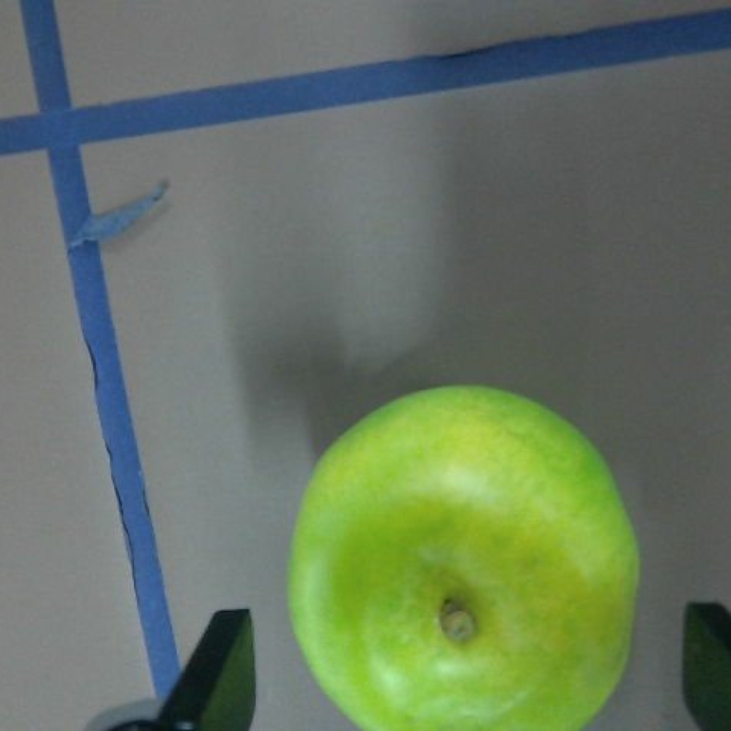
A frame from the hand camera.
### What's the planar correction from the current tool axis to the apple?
Left 0.1 centimetres; up 1.9 centimetres

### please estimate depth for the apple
15.0 centimetres

